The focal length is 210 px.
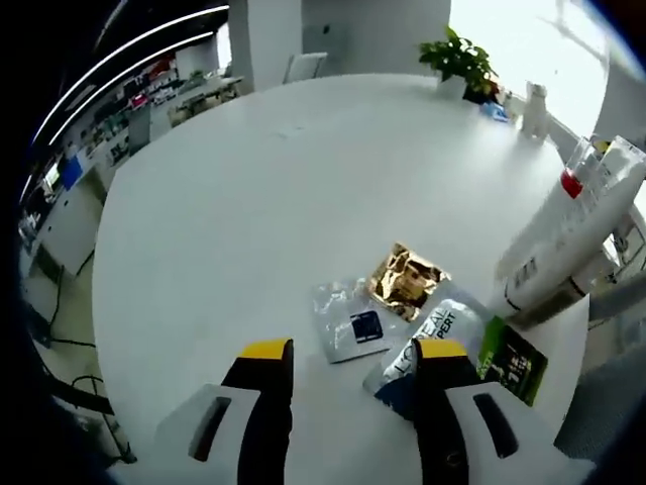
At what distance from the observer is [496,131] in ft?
1.558

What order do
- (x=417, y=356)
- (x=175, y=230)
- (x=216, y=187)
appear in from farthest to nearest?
(x=216, y=187)
(x=175, y=230)
(x=417, y=356)

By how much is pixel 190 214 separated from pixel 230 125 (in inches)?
12.81

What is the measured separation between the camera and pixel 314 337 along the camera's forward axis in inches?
5.74

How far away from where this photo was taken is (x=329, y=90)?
588 mm

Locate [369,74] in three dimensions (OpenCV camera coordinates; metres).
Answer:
(0.157, -1.013, 0.938)

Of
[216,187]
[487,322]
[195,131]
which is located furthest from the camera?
[195,131]

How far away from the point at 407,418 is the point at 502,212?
27.2cm

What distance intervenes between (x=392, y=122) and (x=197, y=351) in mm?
490

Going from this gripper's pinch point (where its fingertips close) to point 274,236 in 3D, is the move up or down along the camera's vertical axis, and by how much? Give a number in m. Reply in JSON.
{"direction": "up", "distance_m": 0.061}

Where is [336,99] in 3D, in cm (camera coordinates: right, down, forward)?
(-1.9, -42.2, 50.3)

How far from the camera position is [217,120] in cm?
45.2

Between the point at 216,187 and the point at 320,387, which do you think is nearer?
the point at 320,387

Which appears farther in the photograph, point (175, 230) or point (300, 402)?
point (175, 230)

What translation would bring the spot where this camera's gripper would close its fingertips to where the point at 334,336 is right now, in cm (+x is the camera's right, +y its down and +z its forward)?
(-0.4, 1.5, 2.2)

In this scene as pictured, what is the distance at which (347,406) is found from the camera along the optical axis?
0.116 metres

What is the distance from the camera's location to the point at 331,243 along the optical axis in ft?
0.649

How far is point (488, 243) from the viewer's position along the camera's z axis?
0.201 metres

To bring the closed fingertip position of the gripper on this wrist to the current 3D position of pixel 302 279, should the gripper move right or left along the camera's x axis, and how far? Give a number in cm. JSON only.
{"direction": "left", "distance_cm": 3.1}

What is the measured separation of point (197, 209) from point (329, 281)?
20.2cm

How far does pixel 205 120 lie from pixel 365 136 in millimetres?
535

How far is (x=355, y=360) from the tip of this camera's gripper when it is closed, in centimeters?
3.4

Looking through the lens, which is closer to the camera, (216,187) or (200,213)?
(200,213)

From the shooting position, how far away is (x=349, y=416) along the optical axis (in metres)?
0.111

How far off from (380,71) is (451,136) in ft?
7.741

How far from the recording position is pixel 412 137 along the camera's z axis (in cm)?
34.5

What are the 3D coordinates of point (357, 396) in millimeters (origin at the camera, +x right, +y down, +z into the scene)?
(10, 102, 120)
